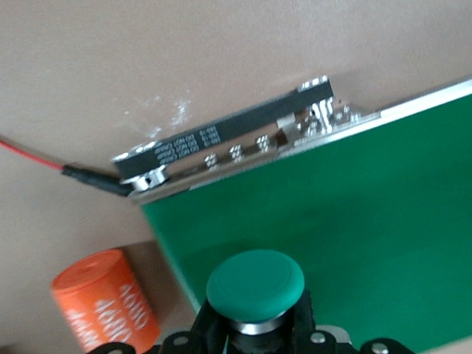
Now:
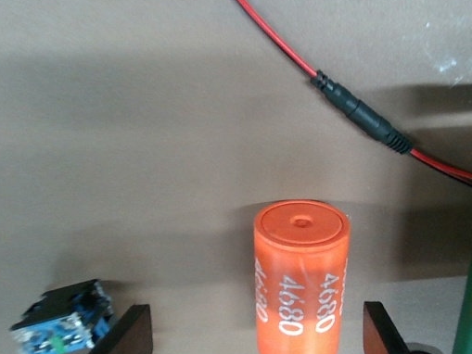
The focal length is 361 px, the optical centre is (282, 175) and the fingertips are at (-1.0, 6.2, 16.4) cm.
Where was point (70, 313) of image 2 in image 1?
out of view
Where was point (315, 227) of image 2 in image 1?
[99, 266]
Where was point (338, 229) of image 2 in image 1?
[116, 260]
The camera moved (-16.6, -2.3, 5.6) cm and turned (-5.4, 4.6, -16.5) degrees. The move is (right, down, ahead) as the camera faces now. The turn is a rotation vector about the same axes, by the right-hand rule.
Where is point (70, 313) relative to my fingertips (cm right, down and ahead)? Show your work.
Match in image 1: out of view, so can't triangulate
Depth ≈ 18.2 cm
Right of the camera ≈ -10.8 cm
Down from the camera ≈ 7.1 cm
From the fingertips = (right, down, depth) − fingertips = (-10.8, 7.1, 18.2) − (-1.0, 6.2, 16.4) = (-9.8, 0.9, 1.8) cm
Between the fingers? no
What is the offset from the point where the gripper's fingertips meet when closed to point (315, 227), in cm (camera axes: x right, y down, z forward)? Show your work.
Match in image 1: (99, 266)
Lens distortion: small
Without the rotation = (99, 266) rotated by (5.4, -4.6, 16.5) degrees = (49, 173)
Disparity in x = 49 − 315 = -266 px
Pixels from centre = 49 − 282 = -233 px
Depth = (focal length × move right − pixels from centre × move ahead) / disparity = (361 × (-16.6) − (-233) × 5.6) / (-266) = (-5992.6 − (-1304.8)) / (-266) = -4687.8 / (-266) = 17.6 cm
Right of the camera = (x − centre x) × depth / focal length = (315 − 282) × 17.6 / 361 = 1.6 cm
Down from the camera = (y − centre y) × depth / focal length = (227 − 175) × 17.6 / 361 = 2.5 cm
From the fingertips = (right, down, depth) − fingertips = (1.6, 2.5, 17.6) − (-1.0, 6.2, 16.4) = (2.6, -3.7, 1.2) cm
Between the fingers? no
